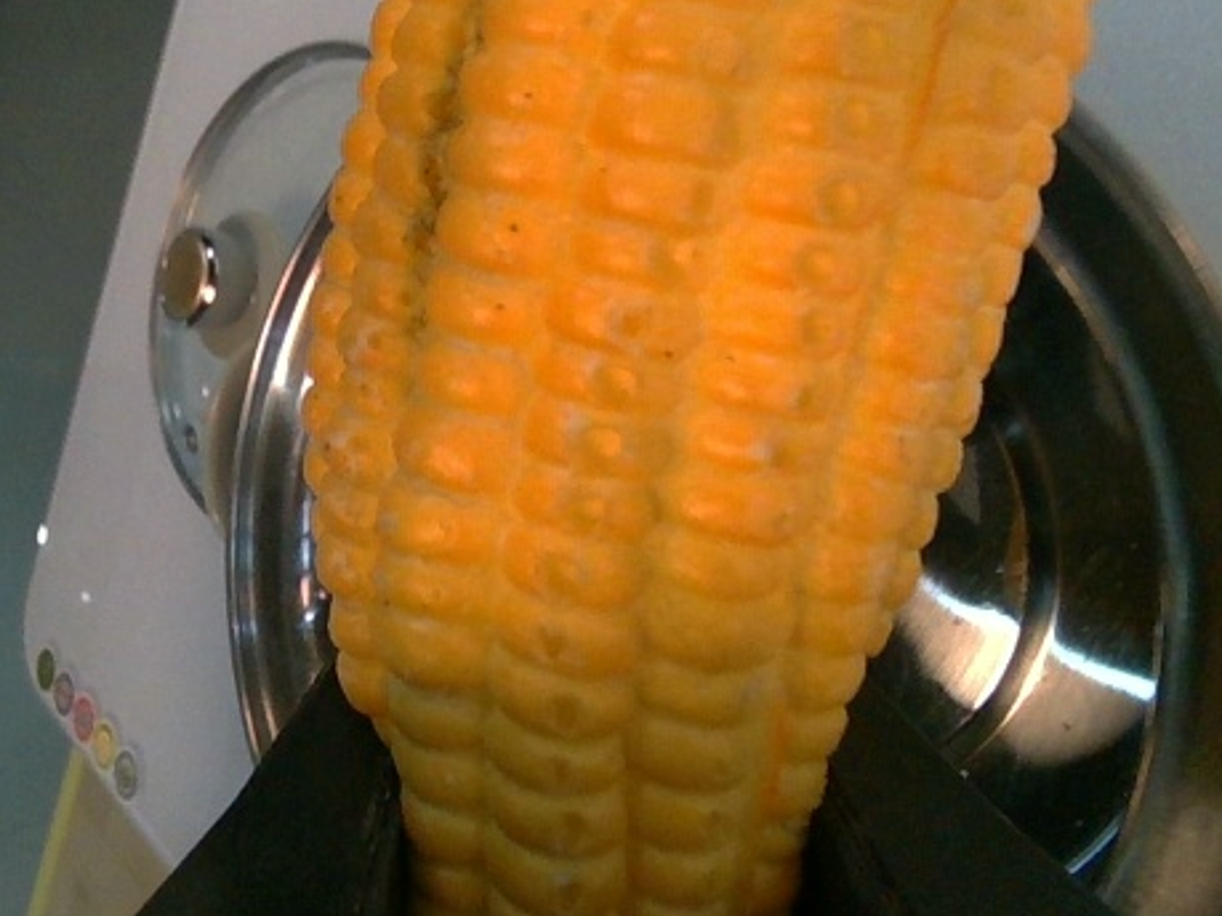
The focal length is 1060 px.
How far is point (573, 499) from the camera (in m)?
0.06
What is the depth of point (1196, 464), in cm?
15.1
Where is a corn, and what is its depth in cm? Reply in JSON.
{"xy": [730, 27], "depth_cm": 6.1}
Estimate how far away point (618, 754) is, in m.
0.07
